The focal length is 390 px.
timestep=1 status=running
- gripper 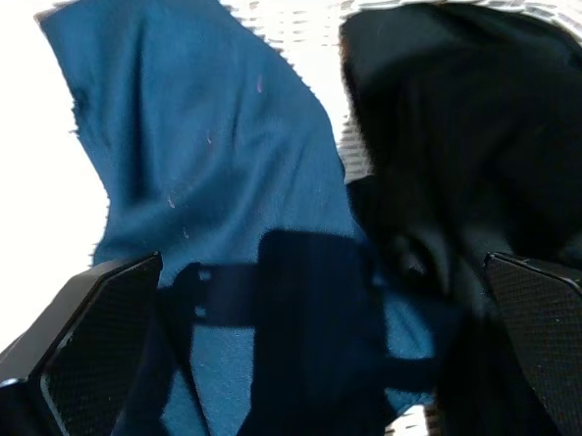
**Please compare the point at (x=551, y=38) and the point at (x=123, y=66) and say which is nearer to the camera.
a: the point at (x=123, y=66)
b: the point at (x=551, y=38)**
a

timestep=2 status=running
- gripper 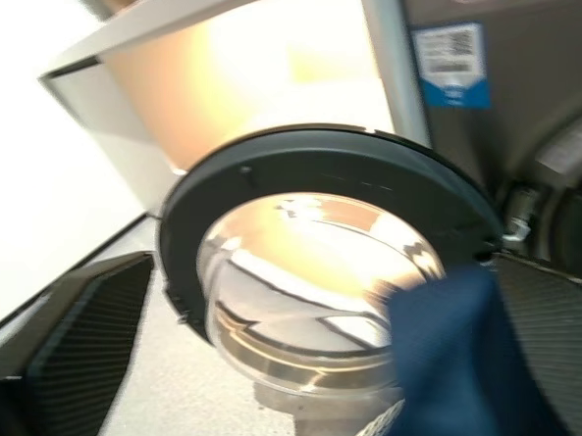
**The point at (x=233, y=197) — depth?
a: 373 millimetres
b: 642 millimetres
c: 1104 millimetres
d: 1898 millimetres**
a

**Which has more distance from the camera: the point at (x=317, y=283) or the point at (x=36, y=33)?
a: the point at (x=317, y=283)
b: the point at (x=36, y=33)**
b

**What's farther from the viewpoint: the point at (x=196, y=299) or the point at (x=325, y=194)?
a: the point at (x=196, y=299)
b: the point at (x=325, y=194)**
a

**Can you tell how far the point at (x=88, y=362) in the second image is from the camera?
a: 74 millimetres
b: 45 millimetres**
a

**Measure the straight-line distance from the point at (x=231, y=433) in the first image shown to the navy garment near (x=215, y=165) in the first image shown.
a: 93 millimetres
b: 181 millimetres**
a

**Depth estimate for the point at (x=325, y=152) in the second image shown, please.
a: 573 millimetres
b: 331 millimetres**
b

